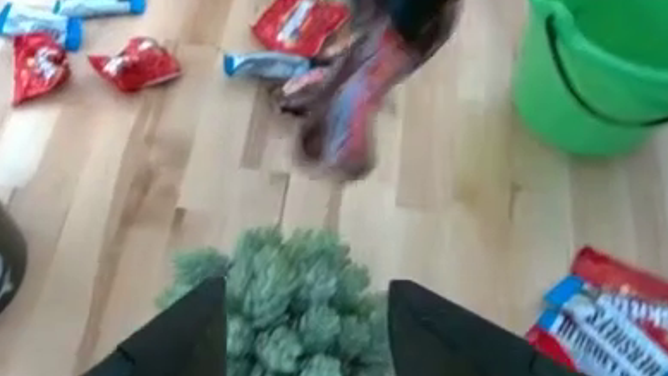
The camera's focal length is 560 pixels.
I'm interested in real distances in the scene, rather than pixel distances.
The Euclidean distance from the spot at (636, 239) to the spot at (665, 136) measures 10.4 centimetres.
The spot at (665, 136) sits 49.8 centimetres from the camera.
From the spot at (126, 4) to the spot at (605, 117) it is 43.4 centimetres.
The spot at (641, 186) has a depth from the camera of 47.4 centimetres.
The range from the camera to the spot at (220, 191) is 45.3 centimetres.
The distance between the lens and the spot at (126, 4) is 53.9 centimetres.
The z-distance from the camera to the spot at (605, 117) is 39.5 centimetres.
